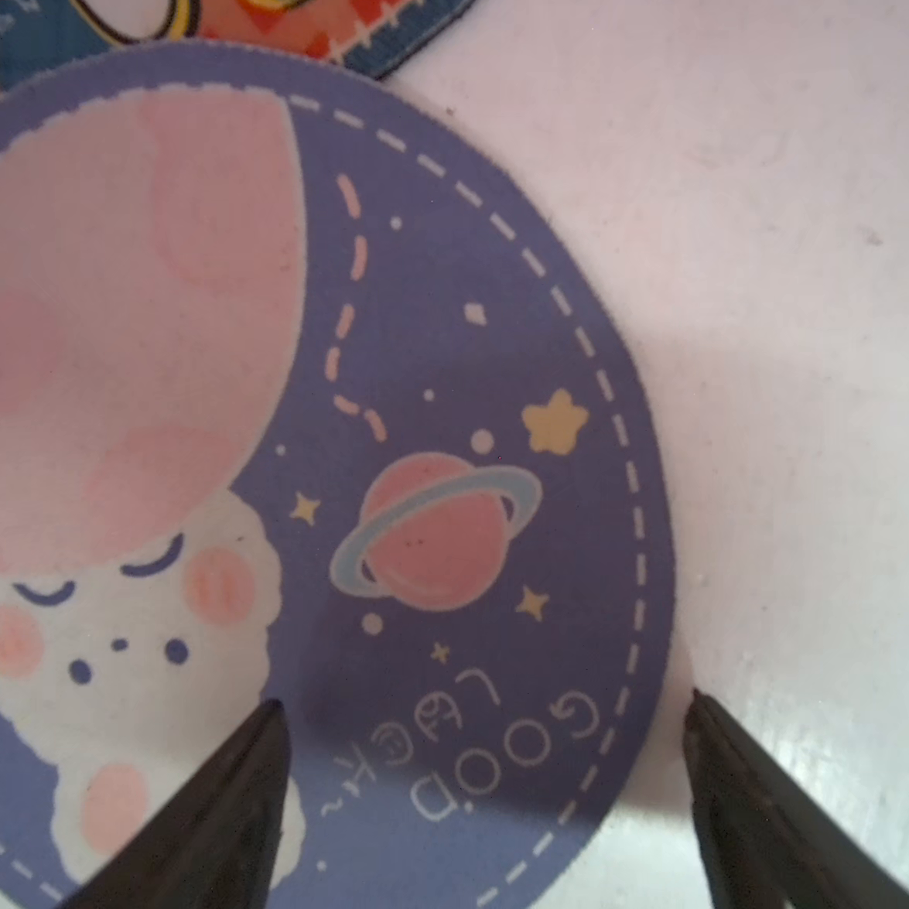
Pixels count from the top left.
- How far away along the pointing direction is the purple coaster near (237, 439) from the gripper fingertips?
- 2.9 cm.
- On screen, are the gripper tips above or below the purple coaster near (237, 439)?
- Below.
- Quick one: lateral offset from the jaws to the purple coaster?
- Left 4.7 cm.
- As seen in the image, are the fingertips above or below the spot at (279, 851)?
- Above.
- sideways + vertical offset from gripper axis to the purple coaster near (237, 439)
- Left 4.7 cm and up 4.1 cm.
